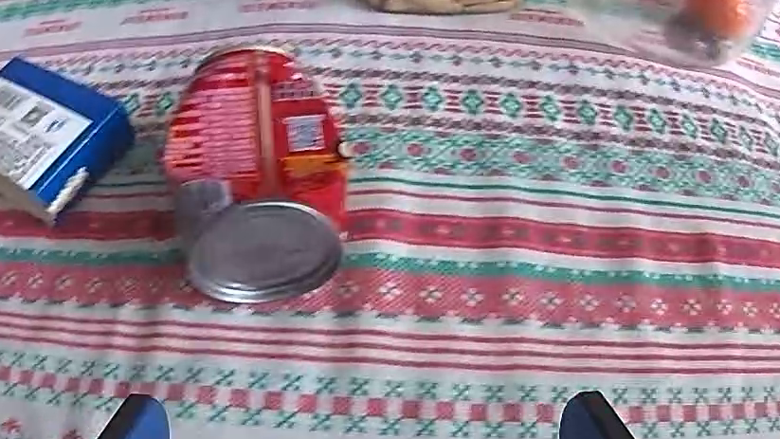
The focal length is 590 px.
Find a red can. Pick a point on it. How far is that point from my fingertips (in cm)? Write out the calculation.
Where the fingertips would meet: pixel (371, 405), depth ≈ 12.9 cm
Red can: pixel (254, 158), depth ≈ 19.9 cm
Forward = object depth - fingertip depth = 19.9 - 12.9 = 7.0 cm
Right of the fingertips ≈ -4.0 cm
Down from the fingertips ≈ -6.6 cm
Total distance = √(forward² + right² + down²) = √(7.0² + (-4.0)² + (-6.6)²) = 10.4 cm
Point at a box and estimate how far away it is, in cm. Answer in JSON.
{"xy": [32, 133], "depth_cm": 21.7}
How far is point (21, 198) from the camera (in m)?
0.213
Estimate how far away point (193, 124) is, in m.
0.198
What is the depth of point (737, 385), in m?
0.181
